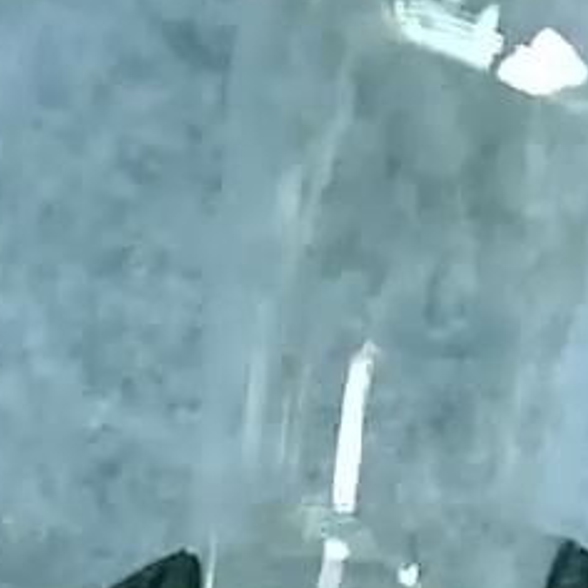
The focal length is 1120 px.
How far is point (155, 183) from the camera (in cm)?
13.0
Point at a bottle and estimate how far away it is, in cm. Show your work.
Position in the image: (447, 85)
Edges: (216, 287), (568, 323)
Apparent size = sqrt((568 - 216)^2 + (323 - 287)^2) = 354 px
True size ≈ 4.2 cm
Distance from the camera = focal length * true size / apparent size = 1120 * 4.2 / 354 = 13.3 cm
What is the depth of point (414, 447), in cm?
13.9
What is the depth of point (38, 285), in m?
0.135
